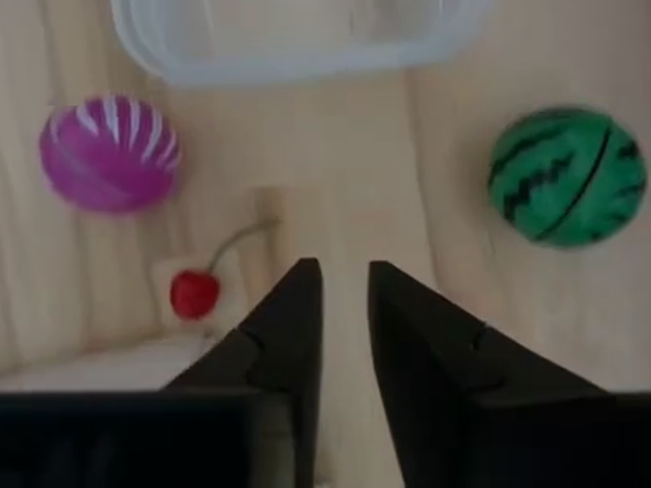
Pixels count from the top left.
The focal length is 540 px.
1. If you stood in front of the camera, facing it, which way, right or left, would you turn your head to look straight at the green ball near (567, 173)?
Left
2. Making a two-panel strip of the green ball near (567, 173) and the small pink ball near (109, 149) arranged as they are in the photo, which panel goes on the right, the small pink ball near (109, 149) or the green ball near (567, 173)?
The green ball
